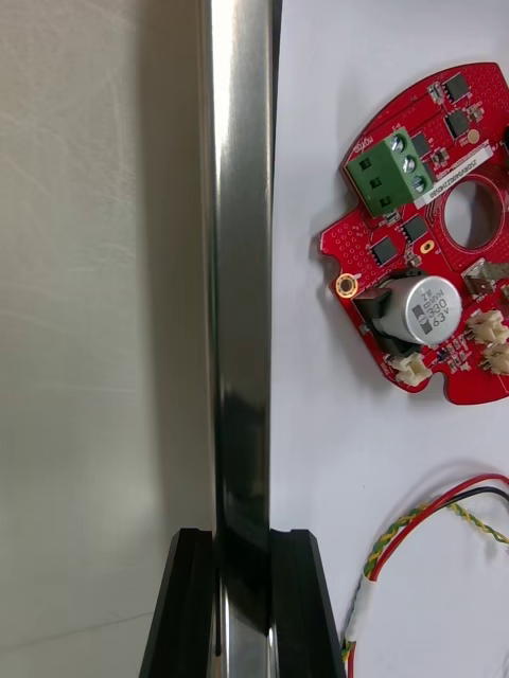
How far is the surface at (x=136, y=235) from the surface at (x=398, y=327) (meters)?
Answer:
0.074
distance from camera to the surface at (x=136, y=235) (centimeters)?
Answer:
9.8
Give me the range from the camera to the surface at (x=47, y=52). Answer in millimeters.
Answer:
84
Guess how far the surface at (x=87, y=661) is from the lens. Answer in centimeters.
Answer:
12.0
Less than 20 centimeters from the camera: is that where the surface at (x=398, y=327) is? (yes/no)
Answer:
Yes
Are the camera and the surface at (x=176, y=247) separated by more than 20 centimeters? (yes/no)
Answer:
No
